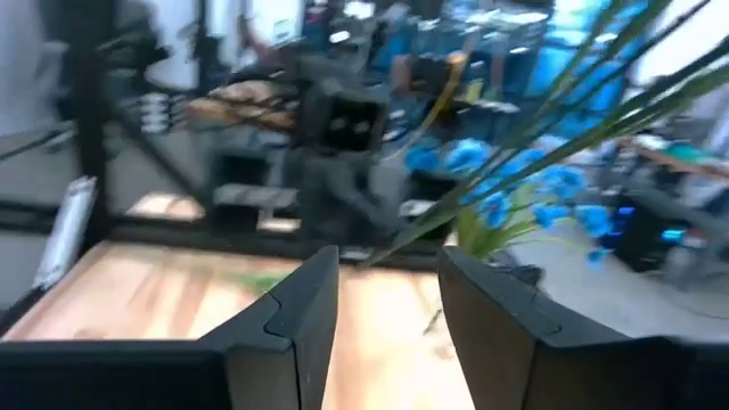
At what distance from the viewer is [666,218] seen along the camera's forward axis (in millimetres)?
2763

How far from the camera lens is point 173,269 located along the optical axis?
0.561 m

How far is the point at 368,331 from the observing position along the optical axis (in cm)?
52.2

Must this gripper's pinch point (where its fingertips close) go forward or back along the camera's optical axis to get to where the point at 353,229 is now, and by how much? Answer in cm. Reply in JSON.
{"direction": "forward", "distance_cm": 11.3}

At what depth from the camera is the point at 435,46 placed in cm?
427.2

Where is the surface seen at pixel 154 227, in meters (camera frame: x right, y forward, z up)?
(-0.356, 0.629, -0.045)

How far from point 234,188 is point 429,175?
144 mm

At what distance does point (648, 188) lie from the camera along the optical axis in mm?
3270

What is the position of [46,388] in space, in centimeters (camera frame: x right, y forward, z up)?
(-2.9, 3.4, -1.7)

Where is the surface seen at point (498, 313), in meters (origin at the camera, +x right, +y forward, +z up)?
(0.026, 0.070, -0.022)

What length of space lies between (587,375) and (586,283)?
297.8cm

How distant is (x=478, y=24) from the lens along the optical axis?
4270 mm

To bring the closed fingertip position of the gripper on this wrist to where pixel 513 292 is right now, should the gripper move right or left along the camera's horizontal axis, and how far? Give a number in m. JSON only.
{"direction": "right", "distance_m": 0.020}

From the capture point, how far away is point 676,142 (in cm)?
326.2

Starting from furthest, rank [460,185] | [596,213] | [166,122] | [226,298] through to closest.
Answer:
[166,122] > [226,298] > [596,213] > [460,185]

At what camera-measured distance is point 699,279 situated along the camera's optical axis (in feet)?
9.571

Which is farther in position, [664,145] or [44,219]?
[664,145]

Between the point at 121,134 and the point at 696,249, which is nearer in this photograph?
the point at 121,134

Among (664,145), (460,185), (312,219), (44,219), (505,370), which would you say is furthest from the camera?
(664,145)

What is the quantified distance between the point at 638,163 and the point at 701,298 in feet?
4.484

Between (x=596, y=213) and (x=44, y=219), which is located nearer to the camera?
(x=596, y=213)

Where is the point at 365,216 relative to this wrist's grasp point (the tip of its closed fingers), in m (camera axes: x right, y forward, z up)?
(-0.009, 0.105, 0.009)

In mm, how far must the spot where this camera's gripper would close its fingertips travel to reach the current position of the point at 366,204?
114

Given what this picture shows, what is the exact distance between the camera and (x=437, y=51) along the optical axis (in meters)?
4.299

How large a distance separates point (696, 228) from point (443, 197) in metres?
3.453

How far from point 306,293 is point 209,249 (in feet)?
1.986

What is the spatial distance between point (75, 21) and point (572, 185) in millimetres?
627
